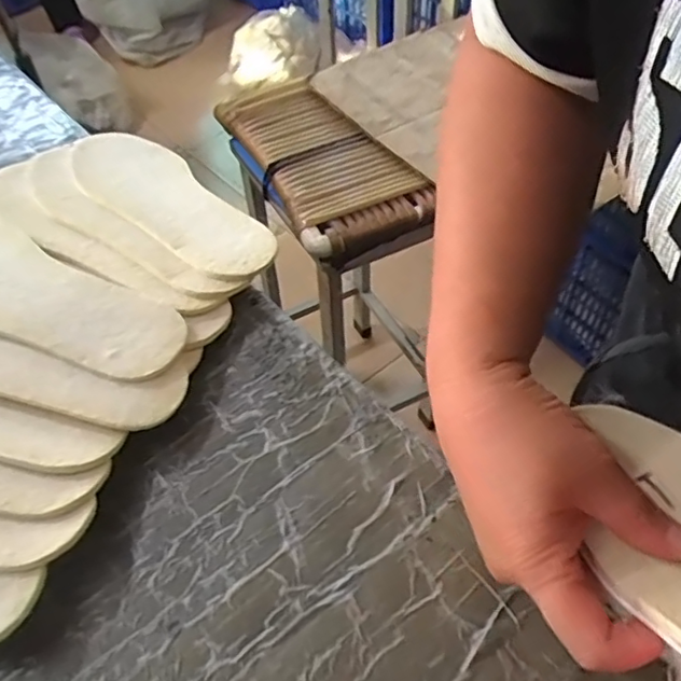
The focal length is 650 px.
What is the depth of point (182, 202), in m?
0.503
